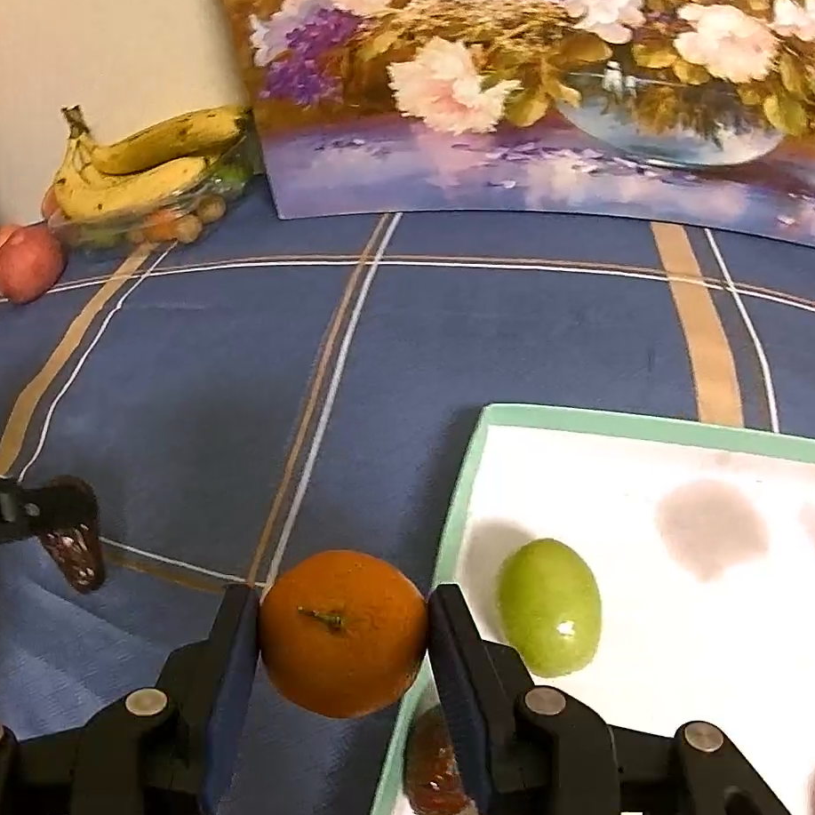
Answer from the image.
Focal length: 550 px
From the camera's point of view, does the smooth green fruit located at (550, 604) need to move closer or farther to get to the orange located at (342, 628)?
closer
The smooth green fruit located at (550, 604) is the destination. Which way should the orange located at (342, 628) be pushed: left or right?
right
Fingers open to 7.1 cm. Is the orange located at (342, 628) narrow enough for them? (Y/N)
Y
